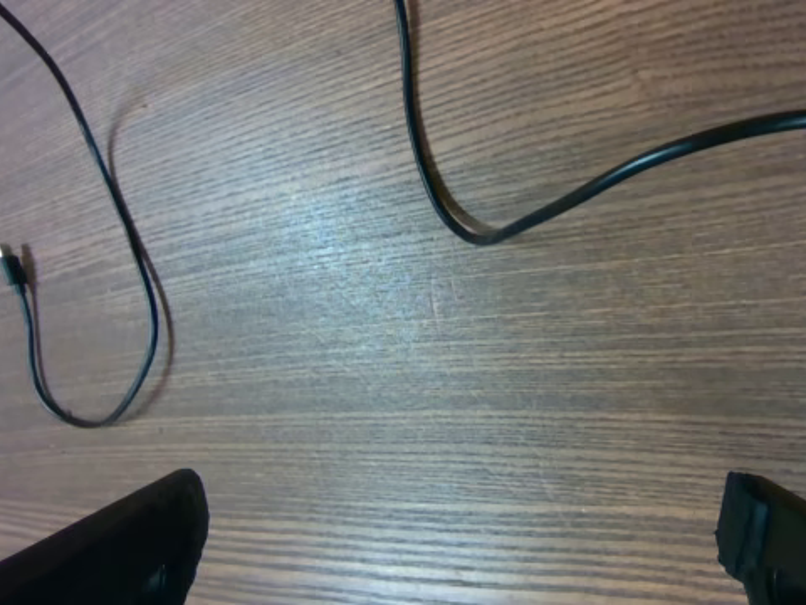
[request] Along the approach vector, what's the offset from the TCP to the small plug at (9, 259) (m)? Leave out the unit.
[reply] 0.202
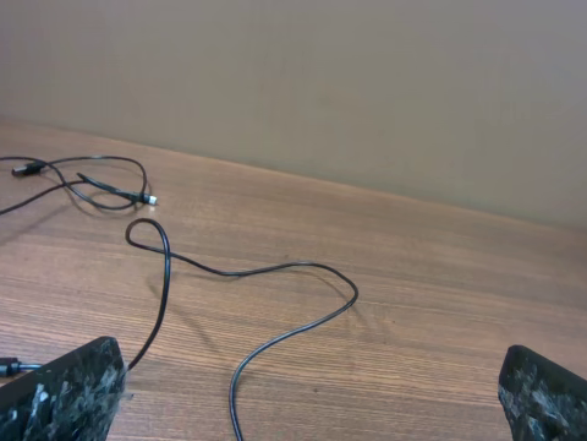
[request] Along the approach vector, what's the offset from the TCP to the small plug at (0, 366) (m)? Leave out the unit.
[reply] 0.111
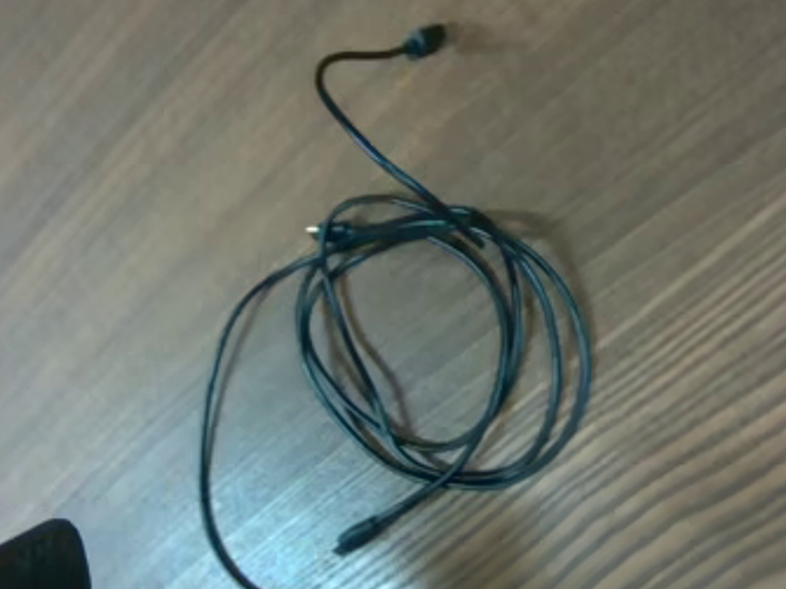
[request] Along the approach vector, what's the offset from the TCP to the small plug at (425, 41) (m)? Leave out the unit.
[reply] 0.294
